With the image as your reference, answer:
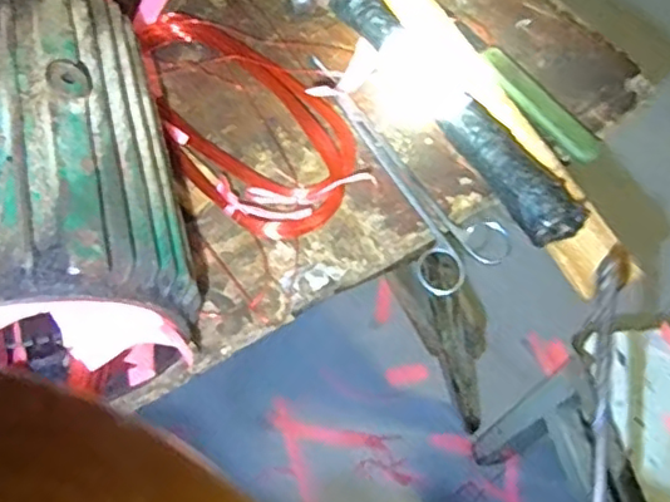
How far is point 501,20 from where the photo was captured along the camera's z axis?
59.3cm

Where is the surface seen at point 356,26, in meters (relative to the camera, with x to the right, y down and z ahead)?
(0.016, -0.181, 0.551)

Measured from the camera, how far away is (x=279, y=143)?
0.522m

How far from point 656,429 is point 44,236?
23.74 inches

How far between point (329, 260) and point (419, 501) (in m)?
0.633

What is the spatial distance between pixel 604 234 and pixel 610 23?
1299 millimetres

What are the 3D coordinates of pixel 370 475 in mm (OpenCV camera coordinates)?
(44, 297, 1025)

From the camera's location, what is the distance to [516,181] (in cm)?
46.8

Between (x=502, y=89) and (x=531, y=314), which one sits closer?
(x=502, y=89)

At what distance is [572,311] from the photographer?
1.055m

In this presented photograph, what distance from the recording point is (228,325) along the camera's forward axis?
458 mm

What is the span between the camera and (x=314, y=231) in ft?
1.613

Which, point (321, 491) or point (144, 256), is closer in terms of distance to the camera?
point (144, 256)

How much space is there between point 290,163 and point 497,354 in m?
0.673

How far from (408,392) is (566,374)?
0.316m

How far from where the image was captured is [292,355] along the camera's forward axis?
1045mm

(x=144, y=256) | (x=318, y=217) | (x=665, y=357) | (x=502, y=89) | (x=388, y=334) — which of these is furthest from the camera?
(x=388, y=334)

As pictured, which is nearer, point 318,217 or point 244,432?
point 318,217

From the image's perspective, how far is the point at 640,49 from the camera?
5.052 ft

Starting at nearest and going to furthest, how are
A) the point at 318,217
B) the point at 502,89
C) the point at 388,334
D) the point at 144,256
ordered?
the point at 144,256 < the point at 318,217 < the point at 502,89 < the point at 388,334

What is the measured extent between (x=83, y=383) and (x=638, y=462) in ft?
1.692

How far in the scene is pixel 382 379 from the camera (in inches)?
42.52

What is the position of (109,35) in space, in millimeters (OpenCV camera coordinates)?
(-126, -120, 374)
